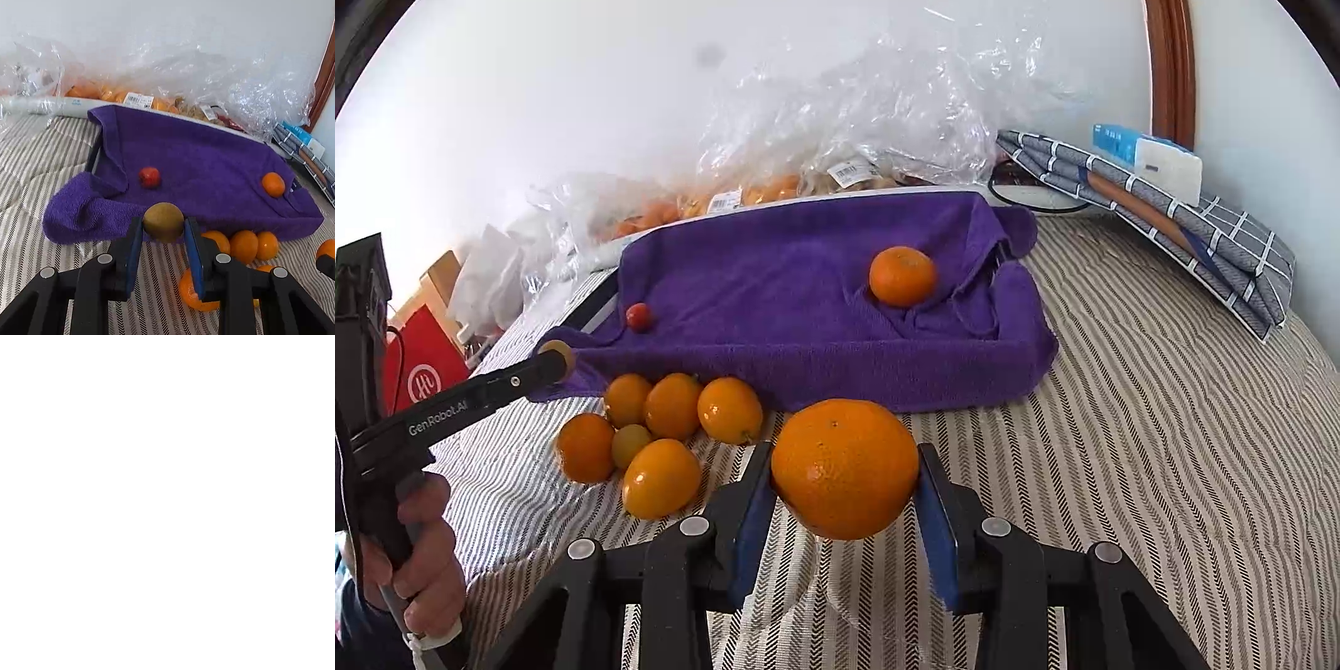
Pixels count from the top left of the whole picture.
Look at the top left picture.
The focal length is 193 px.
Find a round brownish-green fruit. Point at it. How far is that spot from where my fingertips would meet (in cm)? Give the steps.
Where the fingertips would meet: pixel (163, 223), depth ≈ 13.1 cm
Round brownish-green fruit: pixel (163, 221), depth ≈ 11.2 cm
Ahead = object depth - fingertip depth = 11.2 - 13.1 = -1.9 cm
Right of the fingertips ≈ 0.0 cm
Down from the fingertips ≈ -0.6 cm
Distance = √(ahead² + right² + down²) = √((-1.9)² + 0.0² + (-0.6)²) = 2.0 cm
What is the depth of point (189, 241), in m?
0.098
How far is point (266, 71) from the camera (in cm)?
36.9
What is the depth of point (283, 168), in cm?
31.5
